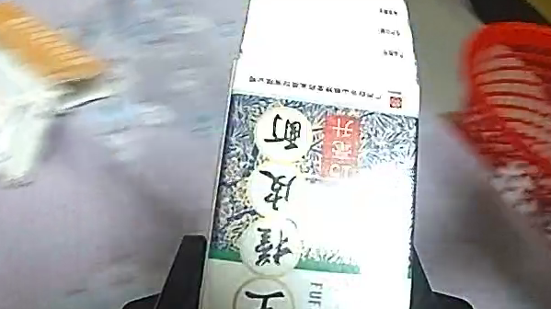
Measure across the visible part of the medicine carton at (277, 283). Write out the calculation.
True size ≈ 3.5 cm
Edges: (202, 275), (411, 298)
Size in the image = √((411 - 202)² + (298 - 275)²) = 210 px
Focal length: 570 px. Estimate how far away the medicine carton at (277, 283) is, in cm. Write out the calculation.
Depth = focal length × true size / size in the image = 570 × 3.5 / 210 = 9.5 cm
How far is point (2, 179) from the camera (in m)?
0.259
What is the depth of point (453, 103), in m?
1.763
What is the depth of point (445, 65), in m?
1.933
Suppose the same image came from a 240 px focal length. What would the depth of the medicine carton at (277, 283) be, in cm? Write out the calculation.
Depth = focal length × true size / size in the image = 240 × 3.5 / 210 = 4.0 cm
